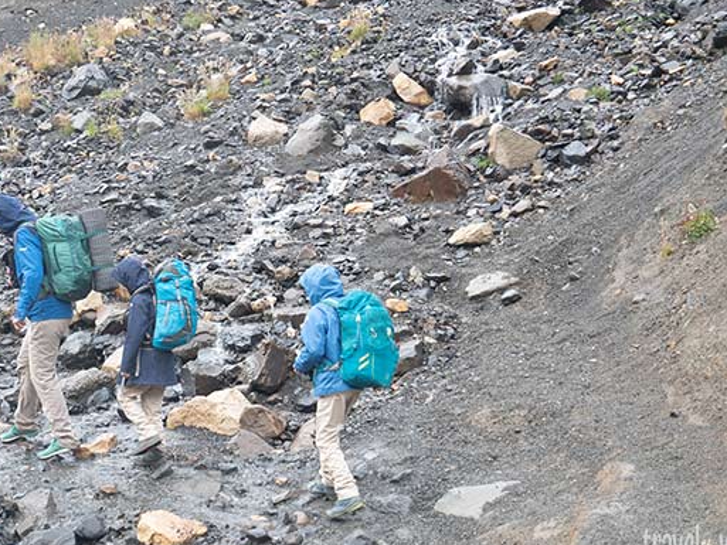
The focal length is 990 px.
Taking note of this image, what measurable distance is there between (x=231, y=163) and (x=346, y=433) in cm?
655

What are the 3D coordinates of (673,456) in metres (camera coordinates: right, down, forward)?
(1.75, 1.04, 5.71)

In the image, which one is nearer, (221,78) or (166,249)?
(166,249)

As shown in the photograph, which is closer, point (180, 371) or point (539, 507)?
point (539, 507)

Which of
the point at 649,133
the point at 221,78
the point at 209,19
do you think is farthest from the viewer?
the point at 209,19

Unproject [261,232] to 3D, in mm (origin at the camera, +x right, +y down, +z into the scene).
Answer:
(-1189, -462, 11472)

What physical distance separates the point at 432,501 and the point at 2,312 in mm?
5928

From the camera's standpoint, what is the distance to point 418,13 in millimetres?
17421

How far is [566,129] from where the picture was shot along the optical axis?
11738 mm

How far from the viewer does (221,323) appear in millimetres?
9384

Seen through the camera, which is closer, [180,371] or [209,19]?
[180,371]

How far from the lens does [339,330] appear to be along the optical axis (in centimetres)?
595

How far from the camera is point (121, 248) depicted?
11.4m

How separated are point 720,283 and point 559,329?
4.54 feet

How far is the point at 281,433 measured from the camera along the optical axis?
24.5ft

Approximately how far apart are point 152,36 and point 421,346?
1301 cm

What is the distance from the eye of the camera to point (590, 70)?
43.3 feet

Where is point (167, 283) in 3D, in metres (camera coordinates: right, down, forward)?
(-1.34, 0.08, 6.73)

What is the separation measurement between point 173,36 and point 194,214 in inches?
332

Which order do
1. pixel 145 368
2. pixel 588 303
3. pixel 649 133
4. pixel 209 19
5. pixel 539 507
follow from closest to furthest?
pixel 539 507 → pixel 145 368 → pixel 588 303 → pixel 649 133 → pixel 209 19

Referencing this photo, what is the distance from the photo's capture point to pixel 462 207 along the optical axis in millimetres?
10876

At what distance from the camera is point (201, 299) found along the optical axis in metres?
9.93

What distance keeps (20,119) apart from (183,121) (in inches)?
127
